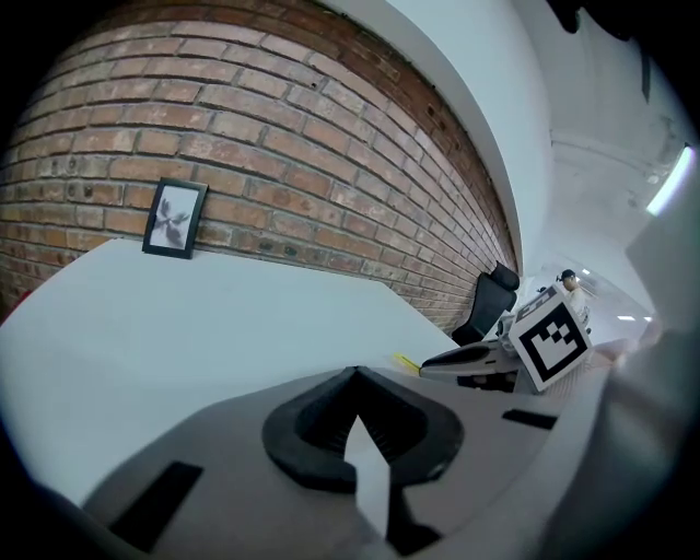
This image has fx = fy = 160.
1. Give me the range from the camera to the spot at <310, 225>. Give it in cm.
39.7 centimeters
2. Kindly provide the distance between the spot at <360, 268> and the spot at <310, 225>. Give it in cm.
21.5 centimeters
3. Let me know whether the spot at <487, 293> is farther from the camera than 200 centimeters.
Nope
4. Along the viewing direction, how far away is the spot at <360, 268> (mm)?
535 millimeters
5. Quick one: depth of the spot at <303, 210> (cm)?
37.1 centimeters
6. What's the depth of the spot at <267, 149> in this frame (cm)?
26.9 centimeters
